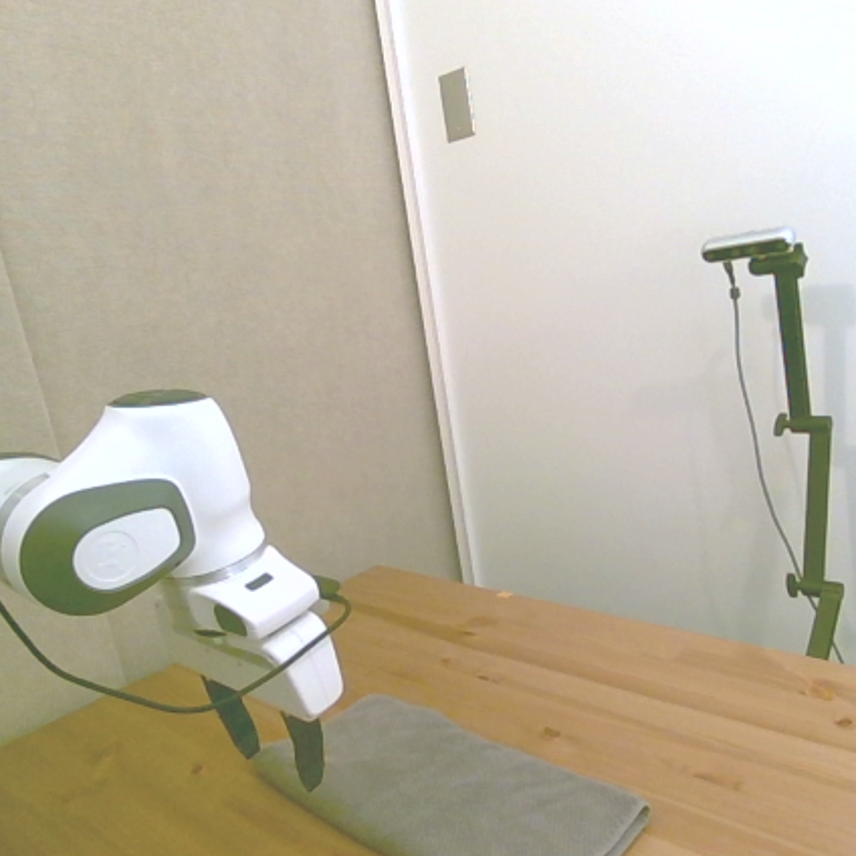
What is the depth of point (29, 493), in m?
0.528
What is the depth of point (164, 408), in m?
0.558
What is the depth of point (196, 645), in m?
0.679
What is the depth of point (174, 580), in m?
0.599
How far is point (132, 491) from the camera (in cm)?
52.9
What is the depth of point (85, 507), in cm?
50.8
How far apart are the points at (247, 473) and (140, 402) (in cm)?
9.3
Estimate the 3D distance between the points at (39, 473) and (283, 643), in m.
0.206
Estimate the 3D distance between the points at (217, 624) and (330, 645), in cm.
8.5
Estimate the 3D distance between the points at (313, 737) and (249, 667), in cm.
8.4
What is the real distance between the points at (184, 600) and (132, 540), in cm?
9.4
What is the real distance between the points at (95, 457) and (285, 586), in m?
0.161
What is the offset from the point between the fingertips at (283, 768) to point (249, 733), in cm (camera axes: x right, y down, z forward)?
-3.6, -2.5, 1.6
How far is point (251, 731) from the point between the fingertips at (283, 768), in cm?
4.7
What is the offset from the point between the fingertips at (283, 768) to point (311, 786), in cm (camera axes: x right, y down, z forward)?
3.3, 0.3, -3.4
